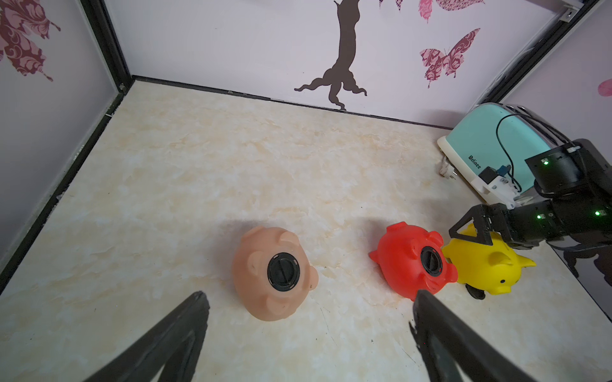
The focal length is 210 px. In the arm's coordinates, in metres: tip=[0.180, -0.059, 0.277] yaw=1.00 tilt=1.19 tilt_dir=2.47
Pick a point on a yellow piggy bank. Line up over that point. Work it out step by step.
Yellow piggy bank: pixel (489, 267)
Going straight down, the gripper lands at: (262, 355)
Error right in the image ~ 0.373 m
Error up in the image ~ 0.116 m
Image right, in the arm's axes = (cos(yaw), sin(yaw)) = (cos(1.00), sin(1.00)) = (0.540, 0.841)
Image up, in the arm's axes = (-sin(yaw), cos(yaw)) = (-0.841, 0.540)
Move = error right * image right + error up * image up = 0.373 * (0.540, 0.841) + 0.116 * (-0.841, 0.540) = (0.104, 0.376) m
Goal = tip + move = (0.180, -0.059) + (0.104, 0.376) = (0.284, 0.317) m
Length of the move = sqrt(0.104**2 + 0.376**2) = 0.390 m
Already lined up (within 0.02 m)? 0.390 >= 0.02, so no
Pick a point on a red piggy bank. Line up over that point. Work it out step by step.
Red piggy bank: pixel (415, 267)
Going straight down, the gripper lands at: (262, 355)
Error right in the image ~ 0.213 m
Error up in the image ~ 0.099 m
Image right, in the arm's axes = (cos(yaw), sin(yaw)) = (cos(1.00), sin(1.00)) = (0.540, 0.841)
Image up, in the arm's axes = (-sin(yaw), cos(yaw)) = (-0.841, 0.540)
Move = error right * image right + error up * image up = 0.213 * (0.540, 0.841) + 0.099 * (-0.841, 0.540) = (0.032, 0.233) m
Goal = tip + move = (0.180, -0.059) + (0.032, 0.233) = (0.212, 0.174) m
Length of the move = sqrt(0.032**2 + 0.233**2) = 0.235 m
Already lined up (within 0.02 m)? 0.235 >= 0.02, so no
